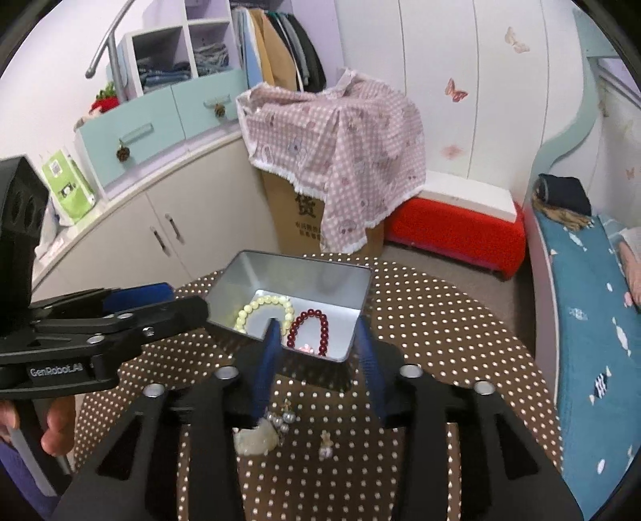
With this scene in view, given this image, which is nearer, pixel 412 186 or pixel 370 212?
pixel 370 212

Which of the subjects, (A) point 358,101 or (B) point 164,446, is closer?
(B) point 164,446

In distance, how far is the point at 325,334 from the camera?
0.243 meters

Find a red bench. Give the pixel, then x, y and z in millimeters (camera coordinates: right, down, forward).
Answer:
(453,233), at (683, -170, 1090)

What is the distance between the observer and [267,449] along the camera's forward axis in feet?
0.530

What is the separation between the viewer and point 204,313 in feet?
0.414

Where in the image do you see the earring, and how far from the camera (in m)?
[325, 447], 0.161 m

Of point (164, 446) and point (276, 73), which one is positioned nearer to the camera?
point (164, 446)

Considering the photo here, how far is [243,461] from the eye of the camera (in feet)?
0.518

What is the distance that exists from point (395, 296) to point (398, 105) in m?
1.025

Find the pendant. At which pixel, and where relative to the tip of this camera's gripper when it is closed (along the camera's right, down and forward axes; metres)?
[257,441], offset (-0.050, 0.109, 0.036)

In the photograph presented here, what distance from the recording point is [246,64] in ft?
2.627

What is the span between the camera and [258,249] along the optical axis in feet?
3.922

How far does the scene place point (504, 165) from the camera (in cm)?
98.4

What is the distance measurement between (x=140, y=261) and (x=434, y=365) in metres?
0.848

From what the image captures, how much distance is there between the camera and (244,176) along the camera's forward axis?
38.02 inches

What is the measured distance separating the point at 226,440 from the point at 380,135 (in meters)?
0.984

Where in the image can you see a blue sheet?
(581,313)

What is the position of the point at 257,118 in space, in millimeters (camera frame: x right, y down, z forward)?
(-223, -572, 815)

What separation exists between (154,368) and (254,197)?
0.934 metres

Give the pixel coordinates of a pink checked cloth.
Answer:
[341, 136]

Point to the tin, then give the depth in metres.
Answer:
(289, 273), 0.258 metres

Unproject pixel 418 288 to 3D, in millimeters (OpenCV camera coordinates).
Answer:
(120, 25, 274)
